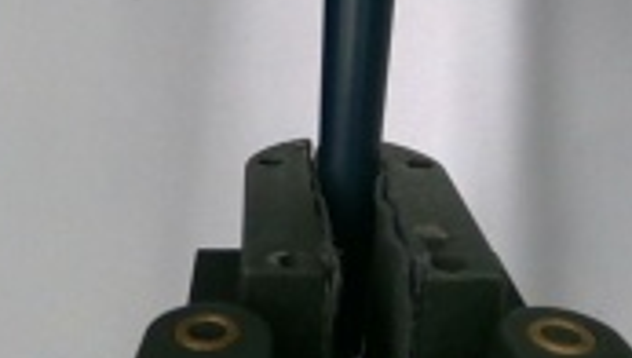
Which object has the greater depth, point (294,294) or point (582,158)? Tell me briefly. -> Point (582,158).
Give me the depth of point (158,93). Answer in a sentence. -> It's about 195 mm away.
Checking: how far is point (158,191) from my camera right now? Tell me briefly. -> 190 mm.
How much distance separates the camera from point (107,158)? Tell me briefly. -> Depth: 192 mm.
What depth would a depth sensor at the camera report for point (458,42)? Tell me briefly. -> Roughly 194 mm from the viewpoint.
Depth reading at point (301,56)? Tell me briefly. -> 195 mm.
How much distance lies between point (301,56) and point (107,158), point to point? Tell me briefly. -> Close to 54 mm.
